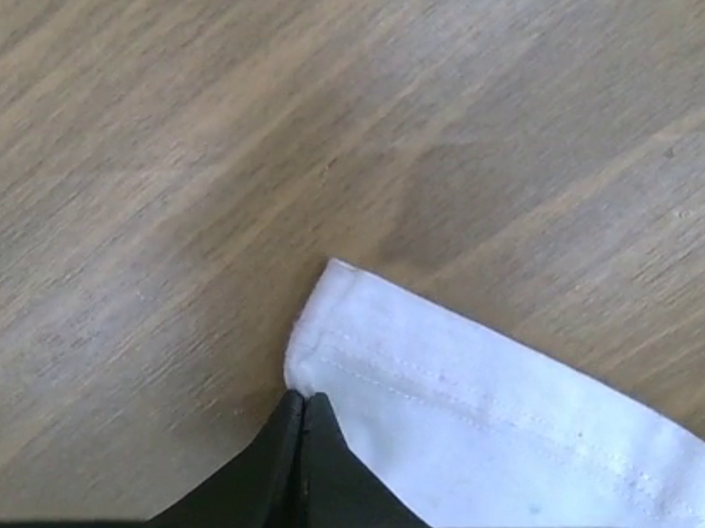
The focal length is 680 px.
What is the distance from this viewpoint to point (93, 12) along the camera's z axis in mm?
131

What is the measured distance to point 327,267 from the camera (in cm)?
14.4

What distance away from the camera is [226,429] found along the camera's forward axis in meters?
0.15

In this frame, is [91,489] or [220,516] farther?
[91,489]

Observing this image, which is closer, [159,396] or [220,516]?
[220,516]

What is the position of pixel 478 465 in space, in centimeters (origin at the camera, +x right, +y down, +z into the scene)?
(2.9, 4.7, 15.3)

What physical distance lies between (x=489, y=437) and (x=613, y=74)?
0.08 meters

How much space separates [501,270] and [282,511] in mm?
84

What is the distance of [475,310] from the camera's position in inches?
5.87

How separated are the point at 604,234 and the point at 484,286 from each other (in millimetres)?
28

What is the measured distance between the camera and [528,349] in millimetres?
150

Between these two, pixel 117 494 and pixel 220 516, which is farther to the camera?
pixel 117 494

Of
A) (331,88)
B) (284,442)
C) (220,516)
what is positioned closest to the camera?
(220,516)

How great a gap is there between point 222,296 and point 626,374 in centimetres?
9.4

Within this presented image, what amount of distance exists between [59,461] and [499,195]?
0.11 m

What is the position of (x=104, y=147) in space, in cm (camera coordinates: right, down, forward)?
(-5.0, -2.3, 13.6)

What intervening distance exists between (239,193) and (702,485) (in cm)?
12.7

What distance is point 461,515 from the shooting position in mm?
156

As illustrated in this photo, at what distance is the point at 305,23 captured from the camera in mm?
135

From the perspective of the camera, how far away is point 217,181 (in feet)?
0.46

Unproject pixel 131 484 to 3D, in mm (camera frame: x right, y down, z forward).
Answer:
(-51, 51, 150)

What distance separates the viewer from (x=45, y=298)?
141mm

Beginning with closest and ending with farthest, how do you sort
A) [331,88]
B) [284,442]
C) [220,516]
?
[220,516]
[284,442]
[331,88]
